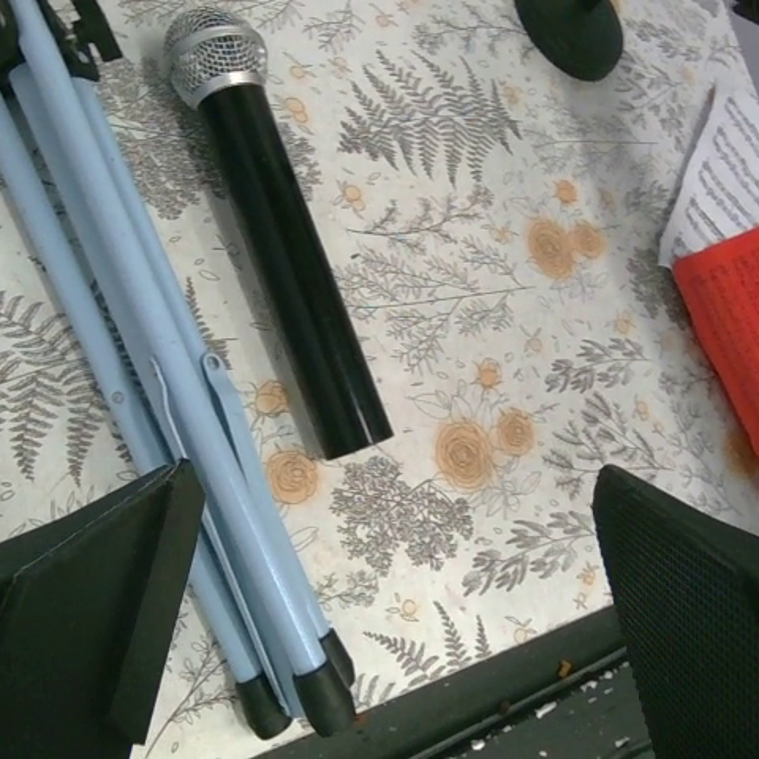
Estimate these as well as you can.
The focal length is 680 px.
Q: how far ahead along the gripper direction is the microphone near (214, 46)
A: 9.7 inches in the pointing direction.
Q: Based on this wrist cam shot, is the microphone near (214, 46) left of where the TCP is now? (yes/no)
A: yes
